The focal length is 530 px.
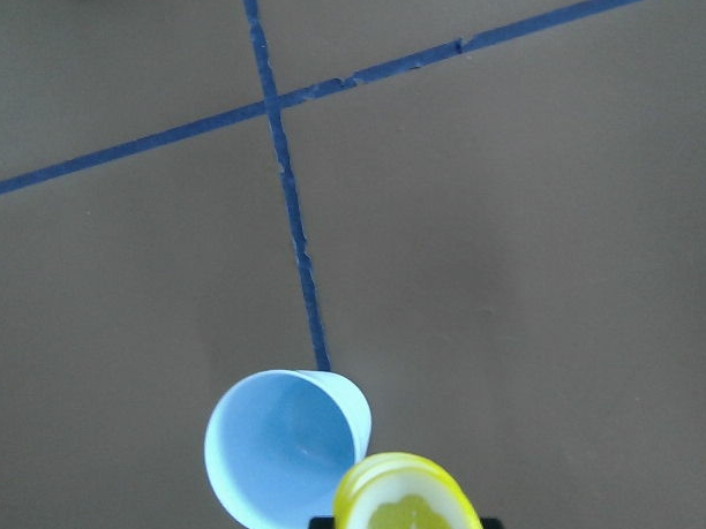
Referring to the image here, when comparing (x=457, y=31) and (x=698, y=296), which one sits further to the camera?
(x=457, y=31)

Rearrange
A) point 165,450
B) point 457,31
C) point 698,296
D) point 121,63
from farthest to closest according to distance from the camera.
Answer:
point 121,63
point 165,450
point 457,31
point 698,296

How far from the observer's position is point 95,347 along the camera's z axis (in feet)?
1.235

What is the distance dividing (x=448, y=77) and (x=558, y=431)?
22.4 centimetres

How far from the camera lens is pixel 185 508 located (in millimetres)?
352

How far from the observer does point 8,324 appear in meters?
0.394

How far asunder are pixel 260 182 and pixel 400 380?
6.26 inches

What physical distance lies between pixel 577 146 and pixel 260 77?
211 mm

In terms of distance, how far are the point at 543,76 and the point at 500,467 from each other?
0.771 feet

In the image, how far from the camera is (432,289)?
0.327 metres

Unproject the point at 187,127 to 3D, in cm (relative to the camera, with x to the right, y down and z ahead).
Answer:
(-11.6, -9.6, 37.3)

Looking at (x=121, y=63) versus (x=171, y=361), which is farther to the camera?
(x=121, y=63)

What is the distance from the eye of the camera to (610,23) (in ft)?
1.035

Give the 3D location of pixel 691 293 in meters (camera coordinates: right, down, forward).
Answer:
(0.189, 0.016, 0.295)

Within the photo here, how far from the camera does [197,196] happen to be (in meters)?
0.368

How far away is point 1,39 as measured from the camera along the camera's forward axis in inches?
16.38

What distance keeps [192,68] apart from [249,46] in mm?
45

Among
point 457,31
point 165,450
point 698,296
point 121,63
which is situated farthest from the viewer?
point 121,63

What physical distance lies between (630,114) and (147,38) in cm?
33.0

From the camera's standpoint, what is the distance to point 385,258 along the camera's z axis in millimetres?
335

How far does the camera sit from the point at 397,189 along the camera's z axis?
33.7 centimetres

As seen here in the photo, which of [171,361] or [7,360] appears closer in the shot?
[171,361]

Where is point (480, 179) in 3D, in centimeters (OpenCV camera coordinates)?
(7.8, -5.2, 32.6)
